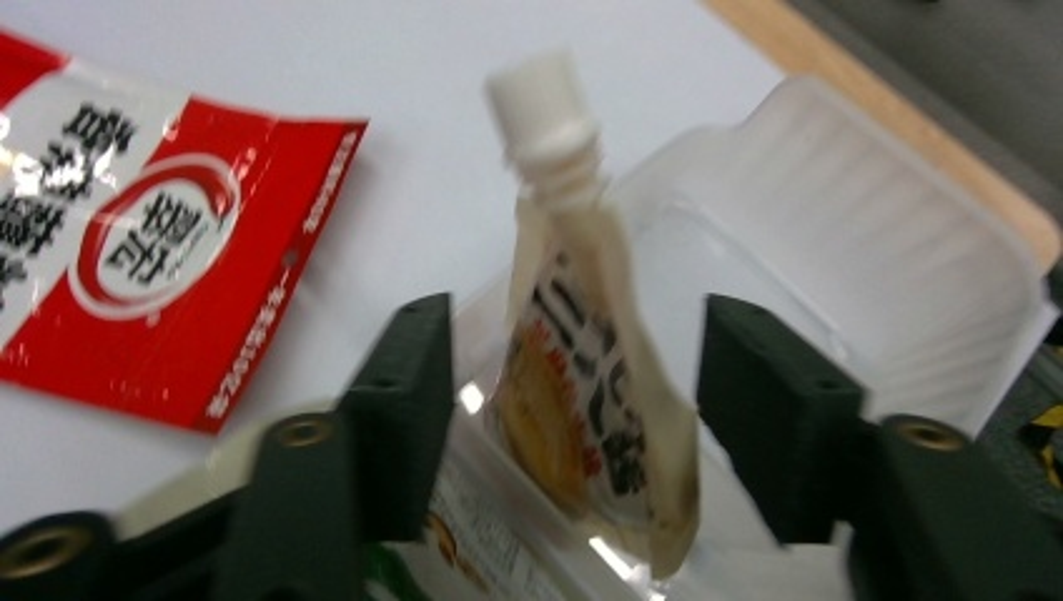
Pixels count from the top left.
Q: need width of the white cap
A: 1.6 centimetres
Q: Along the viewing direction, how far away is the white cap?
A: 9.6 centimetres
